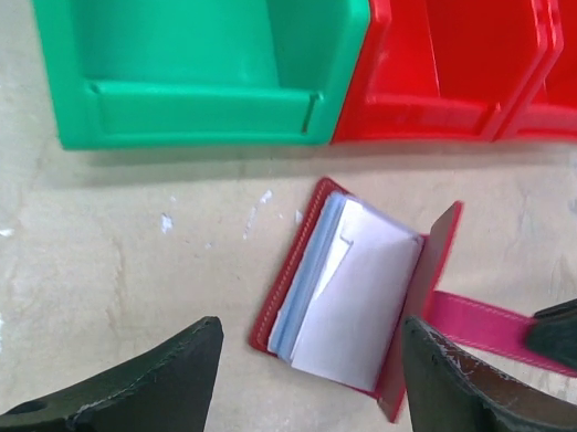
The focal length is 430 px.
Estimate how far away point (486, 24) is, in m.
0.260
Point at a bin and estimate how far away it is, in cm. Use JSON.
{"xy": [159, 64], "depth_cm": 21.1}
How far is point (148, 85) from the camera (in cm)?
16.7
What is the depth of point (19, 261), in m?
0.179
